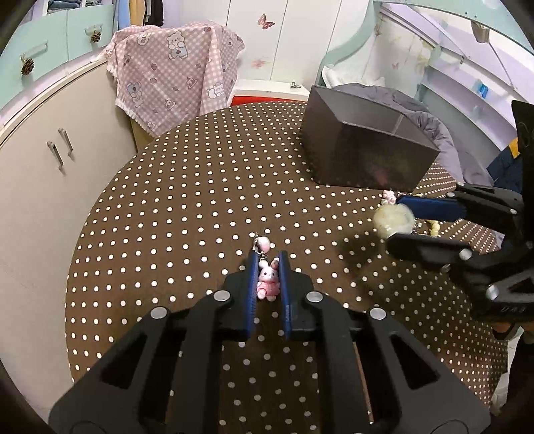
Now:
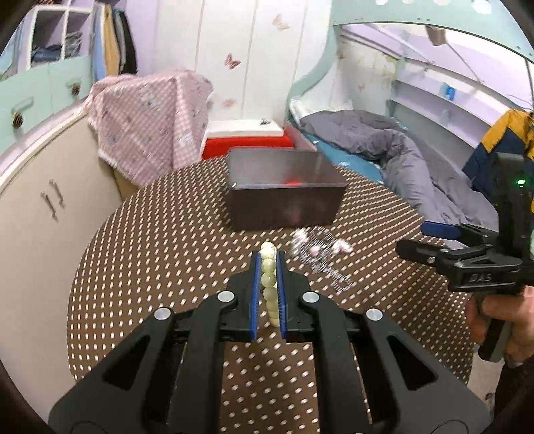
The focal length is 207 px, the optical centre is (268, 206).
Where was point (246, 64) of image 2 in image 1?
[280, 26]
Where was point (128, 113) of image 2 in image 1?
[153, 61]
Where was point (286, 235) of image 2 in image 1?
[374, 196]
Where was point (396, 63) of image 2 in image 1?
[432, 50]
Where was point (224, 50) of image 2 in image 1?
[258, 9]
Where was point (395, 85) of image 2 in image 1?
[428, 71]
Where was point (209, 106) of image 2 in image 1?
[238, 64]
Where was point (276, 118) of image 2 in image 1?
[305, 84]
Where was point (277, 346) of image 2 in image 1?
hidden
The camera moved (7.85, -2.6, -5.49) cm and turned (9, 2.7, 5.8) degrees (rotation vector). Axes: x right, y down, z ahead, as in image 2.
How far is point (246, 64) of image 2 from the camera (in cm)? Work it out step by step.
Match in image 1: (280, 26)
Lens distortion: too large to triangulate
Estimated depth ≈ 129.7 cm
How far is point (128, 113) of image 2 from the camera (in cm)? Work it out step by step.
Match in image 1: (153, 61)
Lens distortion: too large to triangulate
Estimated depth ≈ 71.0 cm
